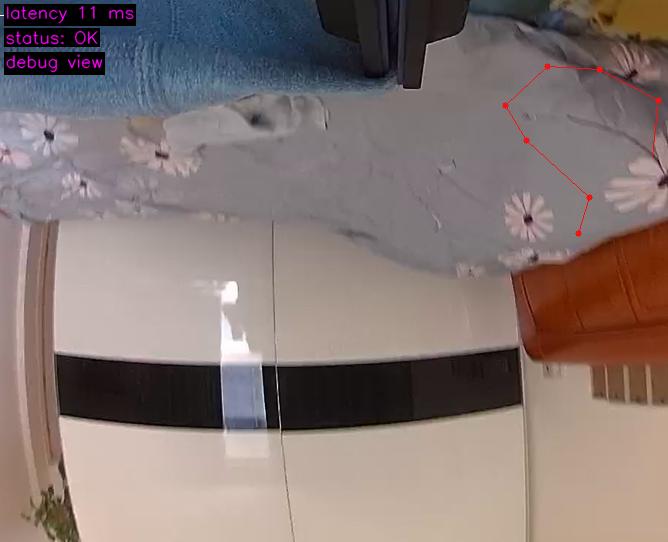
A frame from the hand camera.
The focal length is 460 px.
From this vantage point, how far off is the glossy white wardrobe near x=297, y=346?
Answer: 1.86 m
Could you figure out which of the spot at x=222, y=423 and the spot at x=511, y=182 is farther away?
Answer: the spot at x=222, y=423
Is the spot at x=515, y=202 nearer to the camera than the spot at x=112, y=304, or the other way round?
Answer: the spot at x=515, y=202
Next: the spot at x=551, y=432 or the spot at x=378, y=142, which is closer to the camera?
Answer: the spot at x=378, y=142
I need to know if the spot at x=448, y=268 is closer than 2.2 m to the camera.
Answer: yes
